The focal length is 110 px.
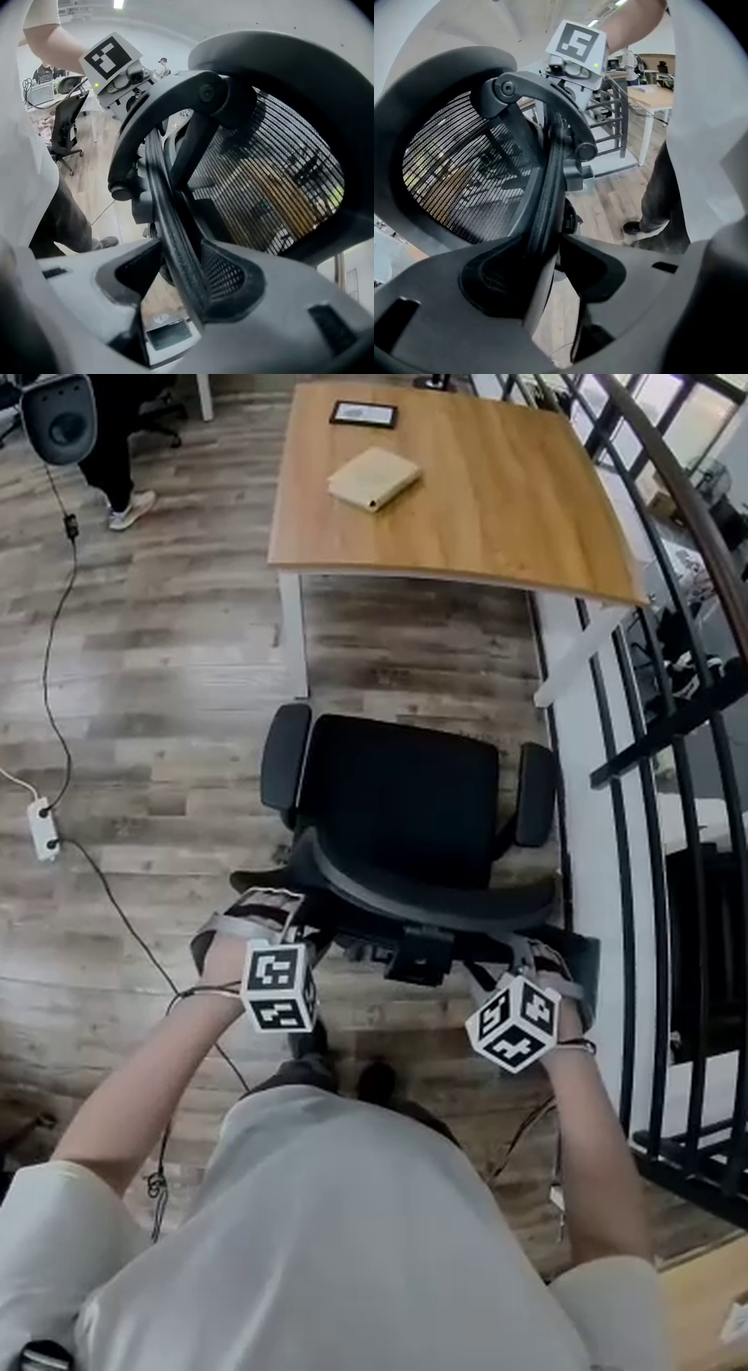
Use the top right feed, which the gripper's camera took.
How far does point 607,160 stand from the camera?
1.331m

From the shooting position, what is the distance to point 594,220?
1033 mm

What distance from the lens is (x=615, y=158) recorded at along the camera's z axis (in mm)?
1319

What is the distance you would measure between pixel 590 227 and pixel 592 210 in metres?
0.180

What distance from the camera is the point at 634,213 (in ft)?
3.191

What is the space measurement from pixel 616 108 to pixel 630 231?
1189 millimetres

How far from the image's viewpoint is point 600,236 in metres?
0.937

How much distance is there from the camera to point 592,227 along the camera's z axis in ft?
3.280

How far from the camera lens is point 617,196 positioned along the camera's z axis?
1.117m

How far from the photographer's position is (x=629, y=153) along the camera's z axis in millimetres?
1306

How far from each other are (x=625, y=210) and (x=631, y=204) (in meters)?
0.086

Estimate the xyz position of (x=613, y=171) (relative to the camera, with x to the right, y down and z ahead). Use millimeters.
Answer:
(632, -183, 1273)

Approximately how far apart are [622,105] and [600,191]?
0.883 metres

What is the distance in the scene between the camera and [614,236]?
90.5 cm

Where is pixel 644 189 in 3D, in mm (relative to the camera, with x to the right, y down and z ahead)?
(903, 30, 1078)

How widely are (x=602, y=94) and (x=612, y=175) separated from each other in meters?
1.487

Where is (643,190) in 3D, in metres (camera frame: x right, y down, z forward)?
(0.892, 0.037, 1.076)

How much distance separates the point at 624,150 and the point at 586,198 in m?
0.716
